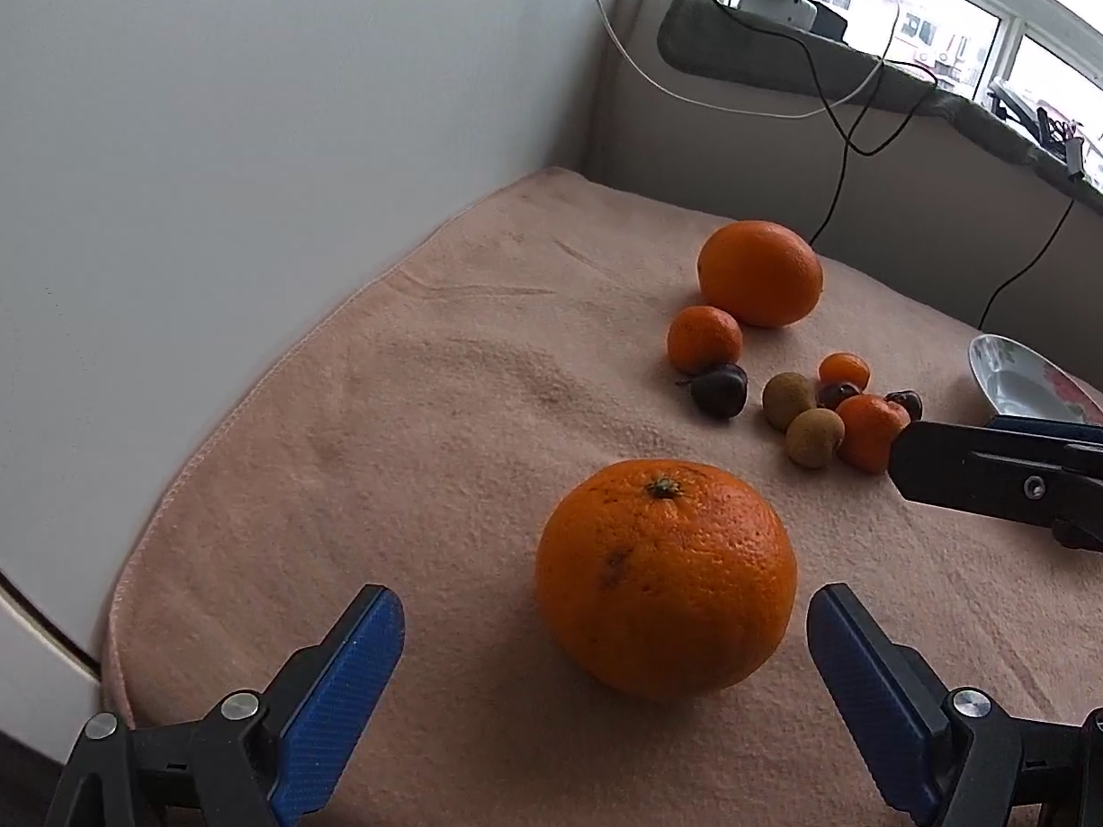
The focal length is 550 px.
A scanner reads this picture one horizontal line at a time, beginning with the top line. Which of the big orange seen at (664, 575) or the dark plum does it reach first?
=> The dark plum
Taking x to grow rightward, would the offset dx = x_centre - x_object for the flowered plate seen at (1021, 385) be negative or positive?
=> Negative
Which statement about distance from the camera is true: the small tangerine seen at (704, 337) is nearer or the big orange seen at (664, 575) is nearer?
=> The big orange is nearer
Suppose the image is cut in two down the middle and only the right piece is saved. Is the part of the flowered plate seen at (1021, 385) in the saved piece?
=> Yes
